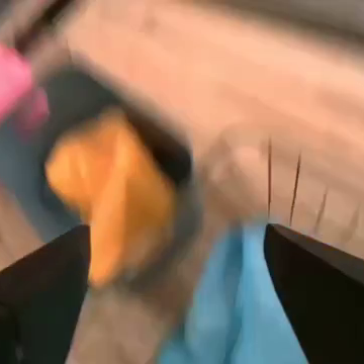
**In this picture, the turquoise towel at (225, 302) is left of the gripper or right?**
Right, that's it.

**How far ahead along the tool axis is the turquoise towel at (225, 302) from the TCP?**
0.128 meters ahead.

